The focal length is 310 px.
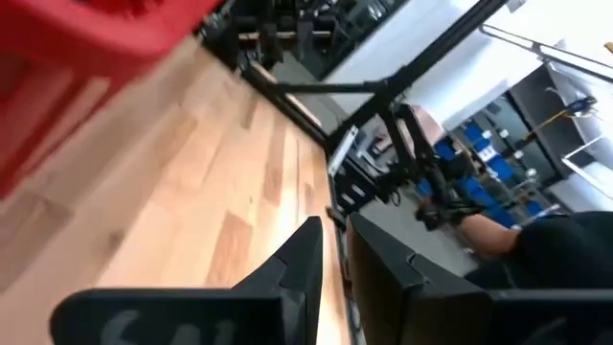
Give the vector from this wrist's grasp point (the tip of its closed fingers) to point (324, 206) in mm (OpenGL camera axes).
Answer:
(23, -46, -544)

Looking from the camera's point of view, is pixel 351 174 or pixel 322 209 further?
pixel 351 174

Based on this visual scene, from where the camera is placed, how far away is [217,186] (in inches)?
17.09

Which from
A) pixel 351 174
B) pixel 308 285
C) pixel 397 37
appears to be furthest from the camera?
pixel 397 37

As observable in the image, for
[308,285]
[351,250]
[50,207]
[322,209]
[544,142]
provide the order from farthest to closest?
1. [544,142]
2. [322,209]
3. [50,207]
4. [351,250]
5. [308,285]

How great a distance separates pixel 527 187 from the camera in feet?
15.834

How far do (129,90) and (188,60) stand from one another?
0.688 feet

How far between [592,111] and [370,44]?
335.3 centimetres

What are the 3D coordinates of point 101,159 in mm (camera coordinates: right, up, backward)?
(-214, 16, -318)

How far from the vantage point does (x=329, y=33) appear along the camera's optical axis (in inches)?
23.38

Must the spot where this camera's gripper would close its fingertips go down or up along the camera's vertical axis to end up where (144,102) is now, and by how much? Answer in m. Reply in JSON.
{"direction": "up", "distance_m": 0.120}

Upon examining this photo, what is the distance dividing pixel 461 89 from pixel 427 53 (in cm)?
394.1

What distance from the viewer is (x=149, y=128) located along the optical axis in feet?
1.313

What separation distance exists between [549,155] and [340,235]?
5.401 m

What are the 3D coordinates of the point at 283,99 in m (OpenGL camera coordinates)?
(-0.068, 0.202, -0.824)

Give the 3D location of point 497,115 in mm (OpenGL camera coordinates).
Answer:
(2920, 924, -4750)

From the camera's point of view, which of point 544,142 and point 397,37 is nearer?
point 397,37

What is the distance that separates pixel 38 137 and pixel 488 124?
18.254ft

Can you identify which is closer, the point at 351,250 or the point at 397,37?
the point at 351,250

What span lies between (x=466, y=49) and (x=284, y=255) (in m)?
4.757

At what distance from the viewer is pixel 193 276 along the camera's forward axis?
1.036 ft

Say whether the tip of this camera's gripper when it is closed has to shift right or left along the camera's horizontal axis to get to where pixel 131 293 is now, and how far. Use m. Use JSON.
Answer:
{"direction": "left", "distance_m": 0.030}

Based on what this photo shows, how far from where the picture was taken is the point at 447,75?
413.8 centimetres

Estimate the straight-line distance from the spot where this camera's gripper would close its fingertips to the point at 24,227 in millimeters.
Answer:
257

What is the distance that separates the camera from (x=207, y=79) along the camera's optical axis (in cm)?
60.8

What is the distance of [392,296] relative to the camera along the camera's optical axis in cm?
6.4

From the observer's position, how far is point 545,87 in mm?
4460
